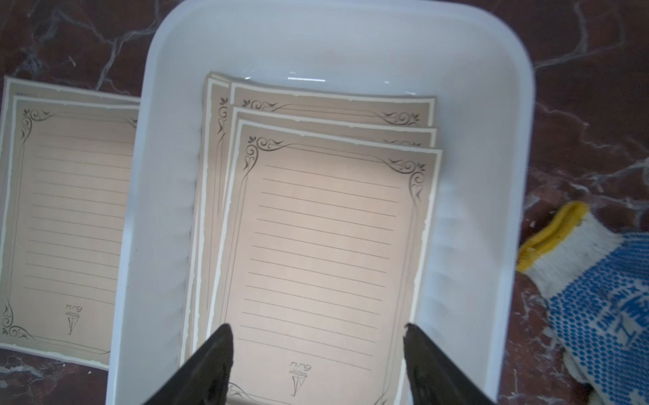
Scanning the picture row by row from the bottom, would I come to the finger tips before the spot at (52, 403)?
No

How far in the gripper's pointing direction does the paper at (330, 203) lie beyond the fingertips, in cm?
12.7 cm

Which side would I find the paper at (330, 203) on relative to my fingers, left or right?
Right

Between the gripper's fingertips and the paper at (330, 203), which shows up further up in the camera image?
The paper at (330, 203)

